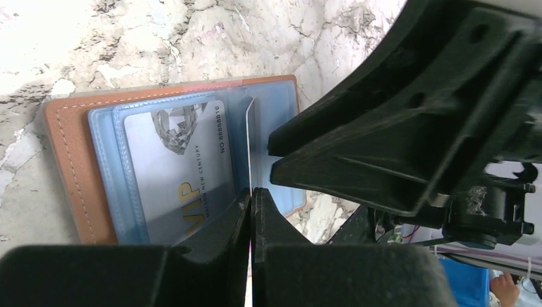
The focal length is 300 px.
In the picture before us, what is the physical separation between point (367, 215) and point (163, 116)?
0.993 ft

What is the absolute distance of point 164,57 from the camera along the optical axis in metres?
0.140

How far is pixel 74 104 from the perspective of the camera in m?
0.109

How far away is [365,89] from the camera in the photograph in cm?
17.1

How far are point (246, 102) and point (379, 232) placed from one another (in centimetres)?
29.3

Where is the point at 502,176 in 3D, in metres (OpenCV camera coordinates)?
(0.276, 0.027, 0.353)

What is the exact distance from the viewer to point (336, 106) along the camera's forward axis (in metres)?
0.174

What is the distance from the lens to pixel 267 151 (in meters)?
0.186

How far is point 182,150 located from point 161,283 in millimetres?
113

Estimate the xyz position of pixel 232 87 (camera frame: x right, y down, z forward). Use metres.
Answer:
(-0.022, -0.038, 0.169)

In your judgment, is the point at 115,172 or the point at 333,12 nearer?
the point at 115,172

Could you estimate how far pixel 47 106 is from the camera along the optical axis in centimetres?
10.3

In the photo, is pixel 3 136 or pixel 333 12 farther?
pixel 333 12

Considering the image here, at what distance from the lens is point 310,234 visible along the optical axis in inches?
10.22

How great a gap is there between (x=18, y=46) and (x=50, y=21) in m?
0.014

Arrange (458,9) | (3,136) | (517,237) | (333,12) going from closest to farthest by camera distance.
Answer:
(3,136) < (458,9) < (333,12) < (517,237)

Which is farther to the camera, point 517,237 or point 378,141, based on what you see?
point 517,237

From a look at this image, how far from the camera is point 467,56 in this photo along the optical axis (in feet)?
0.389

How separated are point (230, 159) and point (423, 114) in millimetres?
101

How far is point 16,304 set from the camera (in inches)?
1.15

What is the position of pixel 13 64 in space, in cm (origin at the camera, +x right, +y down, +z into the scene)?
(-8.5, -3.0, 9.6)

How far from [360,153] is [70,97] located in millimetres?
131

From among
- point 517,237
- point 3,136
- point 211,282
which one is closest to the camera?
point 211,282
